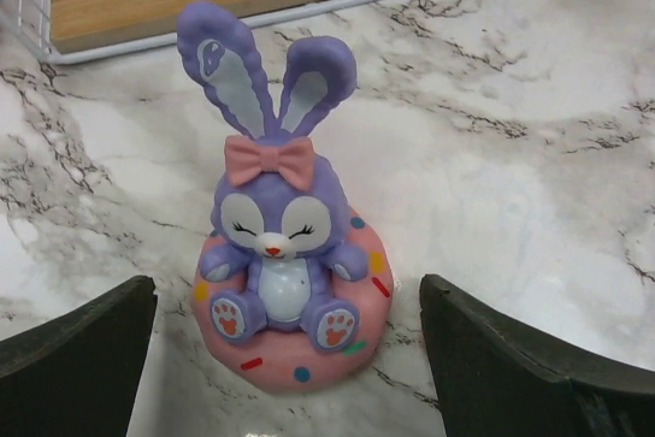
[request] how far to the purple bunny @ 278,263 from the fingertips
Report lengths in mm.
[reply] approx. 24 mm
